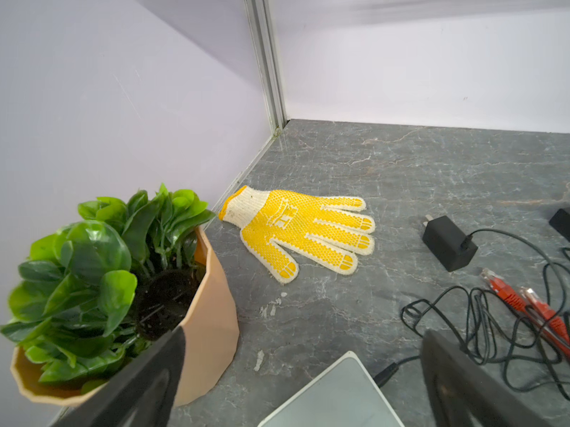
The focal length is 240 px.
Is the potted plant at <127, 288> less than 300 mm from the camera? Yes.
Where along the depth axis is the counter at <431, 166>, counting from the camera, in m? 0.391 m, roughly.
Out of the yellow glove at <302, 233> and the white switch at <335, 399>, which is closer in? The closer one is the white switch.
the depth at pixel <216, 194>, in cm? Maybe 45.7 cm.
